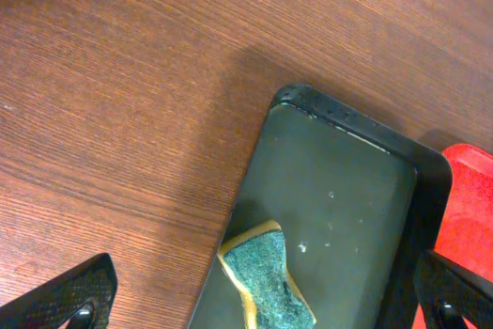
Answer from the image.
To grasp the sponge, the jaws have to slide left.
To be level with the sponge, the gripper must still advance 11 centimetres.
